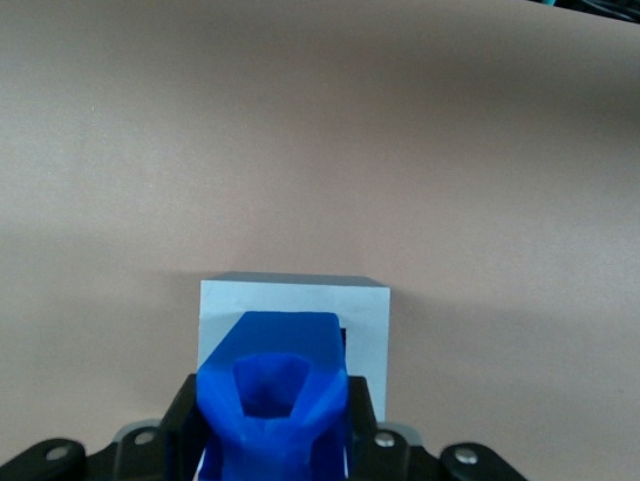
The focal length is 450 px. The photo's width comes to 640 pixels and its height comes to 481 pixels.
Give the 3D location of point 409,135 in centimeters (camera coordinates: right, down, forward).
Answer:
(5.9, -6.9, 29.9)

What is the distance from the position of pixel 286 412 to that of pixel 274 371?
1.4 cm

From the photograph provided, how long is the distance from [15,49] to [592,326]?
0.422 metres

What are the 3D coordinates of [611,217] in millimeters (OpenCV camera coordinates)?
(196, -16, 305)

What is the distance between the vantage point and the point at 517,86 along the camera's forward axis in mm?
303

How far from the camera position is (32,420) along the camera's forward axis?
0.934 ft

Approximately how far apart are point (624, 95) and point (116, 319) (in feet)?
1.213

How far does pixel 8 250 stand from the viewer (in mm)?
285

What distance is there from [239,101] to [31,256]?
6.60 inches

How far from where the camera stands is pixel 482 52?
0.989 ft

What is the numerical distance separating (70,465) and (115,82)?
256 millimetres

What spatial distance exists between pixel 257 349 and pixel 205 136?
0.581 feet

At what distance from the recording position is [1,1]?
285 millimetres

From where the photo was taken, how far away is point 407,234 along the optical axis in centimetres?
29.8

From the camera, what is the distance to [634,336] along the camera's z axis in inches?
12.02

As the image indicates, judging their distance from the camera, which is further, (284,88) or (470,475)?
(284,88)

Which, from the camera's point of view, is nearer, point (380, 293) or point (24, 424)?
point (380, 293)

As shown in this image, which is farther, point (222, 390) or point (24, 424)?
point (24, 424)

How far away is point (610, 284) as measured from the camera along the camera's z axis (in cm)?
30.5

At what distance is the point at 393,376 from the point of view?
29.7 centimetres

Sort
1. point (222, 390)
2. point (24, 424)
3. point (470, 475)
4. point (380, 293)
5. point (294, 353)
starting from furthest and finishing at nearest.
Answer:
point (24, 424), point (380, 293), point (294, 353), point (222, 390), point (470, 475)

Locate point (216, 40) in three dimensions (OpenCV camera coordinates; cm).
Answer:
(-6.8, -13.1, 29.2)

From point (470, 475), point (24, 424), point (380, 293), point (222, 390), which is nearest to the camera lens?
point (470, 475)
